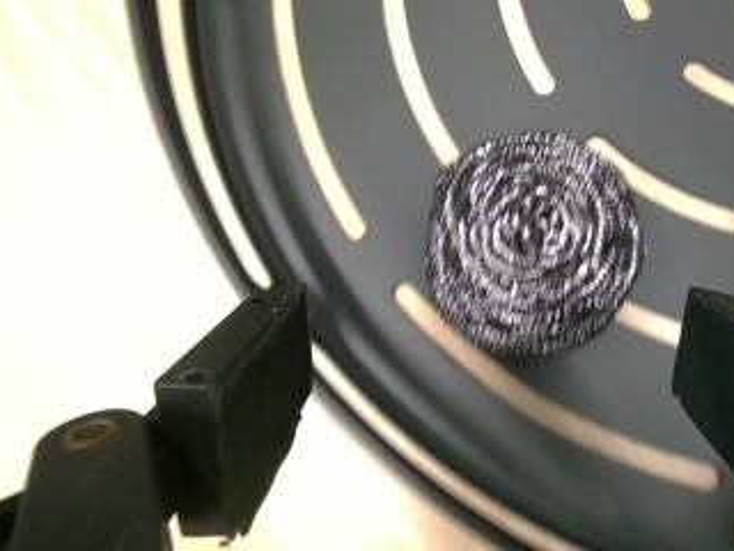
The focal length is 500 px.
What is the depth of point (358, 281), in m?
0.169
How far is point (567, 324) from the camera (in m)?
0.130
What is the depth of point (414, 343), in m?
0.166
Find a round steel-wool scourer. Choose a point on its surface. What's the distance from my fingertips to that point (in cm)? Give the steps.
Where the fingertips would meet: at (483, 304), depth ≈ 11.2 cm
Round steel-wool scourer: at (535, 255), depth ≈ 13.0 cm
Forward = object depth − fingertip depth = 13.0 − 11.2 = 1.8 cm
Right of the fingertips ≈ 1.5 cm
Down from the fingertips ≈ -1.1 cm
Total distance = √(forward² + right² + down²) = √(1.8² + 1.5² + (-1.1)²) = 2.6 cm
